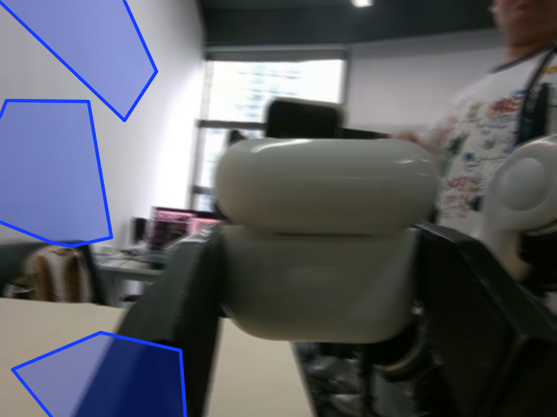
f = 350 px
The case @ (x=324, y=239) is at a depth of 3.5 inches.
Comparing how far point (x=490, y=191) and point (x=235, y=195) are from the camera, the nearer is point (x=235, y=195).
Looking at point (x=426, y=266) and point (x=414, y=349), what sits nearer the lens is point (x=426, y=266).
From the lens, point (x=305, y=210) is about 3.2 inches away.
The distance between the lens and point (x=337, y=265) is 3.5 inches.
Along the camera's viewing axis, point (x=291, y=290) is 3.5 inches out.
